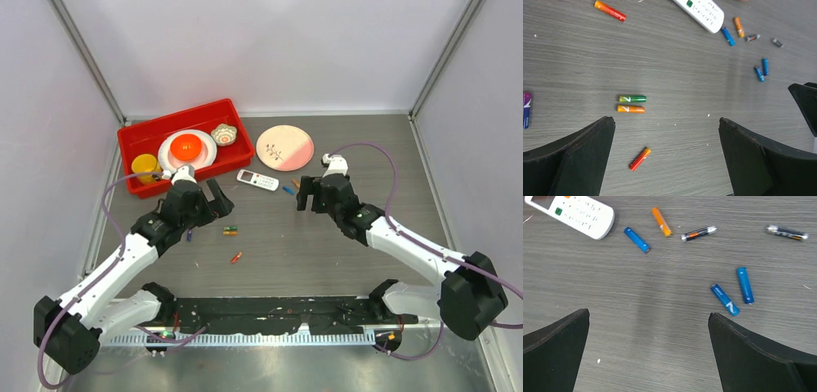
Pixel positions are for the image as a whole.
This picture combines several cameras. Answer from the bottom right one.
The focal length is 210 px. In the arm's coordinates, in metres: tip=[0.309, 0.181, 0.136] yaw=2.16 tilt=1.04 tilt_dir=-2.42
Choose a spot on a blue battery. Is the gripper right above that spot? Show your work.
Blue battery: at (636, 239)
Where the gripper would land: (671, 318)
Offset right in the image ≈ -0.041 m
Offset up in the image ≈ 0.100 m
Image right, in the arm's axes = (cos(yaw), sin(yaw)) = (cos(2.16), sin(2.16)) = (-0.556, 0.831)
Image up, in the arm's axes = (-sin(yaw), cos(yaw)) = (-0.831, -0.556)
Move = offset right * image right + offset up * image up = -0.041 * (-0.556, 0.831) + 0.100 * (-0.831, -0.556) = (-0.060, -0.090) m
New position = tip + move = (0.309, 0.181) + (-0.060, -0.090) = (0.249, 0.091) m
Length of the move = sqrt((-0.060)^2 + (-0.090)^2) = 0.108 m
Lined up (within 0.02 m)? 0.108 >= 0.02, so no
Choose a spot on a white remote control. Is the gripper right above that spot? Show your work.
White remote control: at (569, 206)
Where the gripper would land: (671, 318)
Offset right in the image ≈ -0.132 m
Offset up in the image ≈ 0.148 m
Image right, in the arm's axes = (cos(yaw), sin(yaw)) = (cos(2.16), sin(2.16)) = (-0.556, 0.831)
Image up, in the arm's axes = (-sin(yaw), cos(yaw)) = (-0.831, -0.556)
Move = offset right * image right + offset up * image up = -0.132 * (-0.556, 0.831) + 0.148 * (-0.831, -0.556) = (-0.050, -0.192) m
New position = tip + move = (0.309, 0.181) + (-0.050, -0.192) = (0.259, -0.011) m
Length of the move = sqrt((-0.050)^2 + (-0.192)^2) = 0.198 m
Lined up (within 0.02 m)? 0.198 >= 0.02, so no
